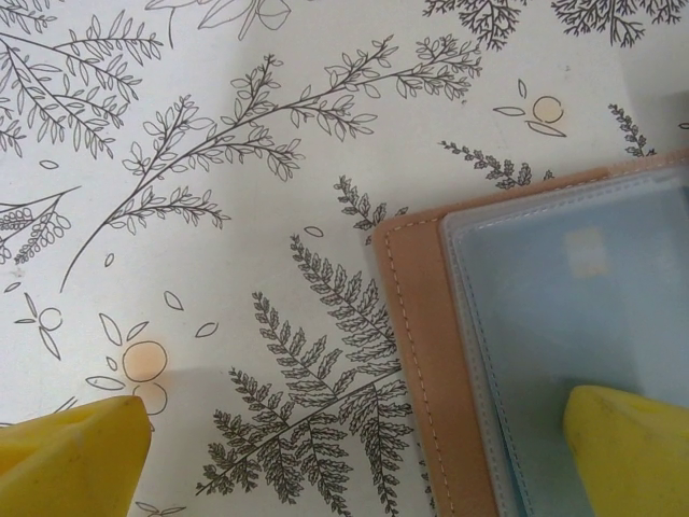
Prompt: Tell me the distance between the camera and the surface at (382,491).
Response: Approximately 106 millimetres.

Prompt: Check whether the camera can see a sleeve. True or false?
Response: True.

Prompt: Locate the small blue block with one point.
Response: I can't see the small blue block here.

Prompt: What depth does the camera see the bluish card at (587,323) at?
Response: Approximately 96 millimetres.

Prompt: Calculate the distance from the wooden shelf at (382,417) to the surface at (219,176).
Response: I can't find the wooden shelf in this picture.

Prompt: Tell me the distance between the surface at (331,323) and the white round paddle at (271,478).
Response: I don't see a white round paddle.

Prompt: Point to the card holder, then give the depth in mm.
Response: (413,357), 105 millimetres

